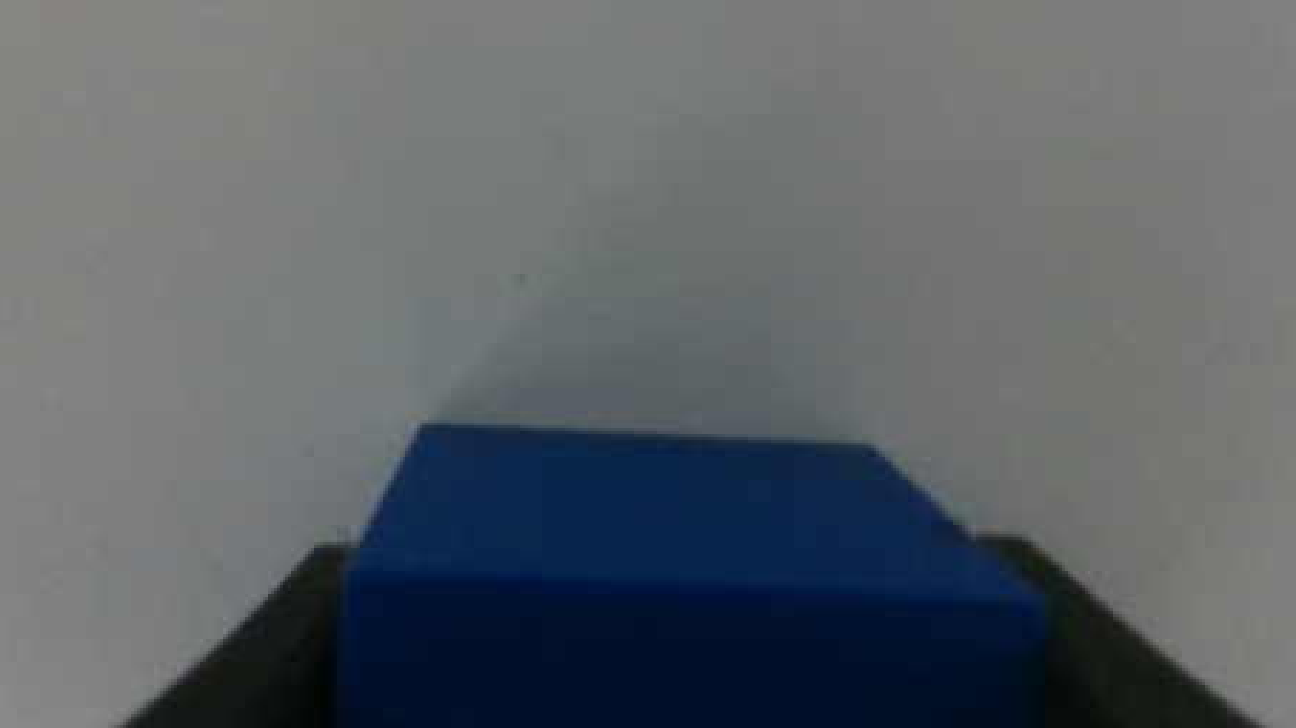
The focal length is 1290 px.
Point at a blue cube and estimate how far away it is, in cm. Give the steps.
Pixel: (680, 626)
Opposite edges: (343, 623), (1043, 623)
Span in pixels = 1043 - 343 = 700 px
Actual span ~ 5.3 cm
Depth = focal length * actual span / span in pixels = 1290 * 5.3 / 700 = 9.8 cm
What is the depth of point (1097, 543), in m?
0.145
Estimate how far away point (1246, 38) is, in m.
0.141
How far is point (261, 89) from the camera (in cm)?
13.8
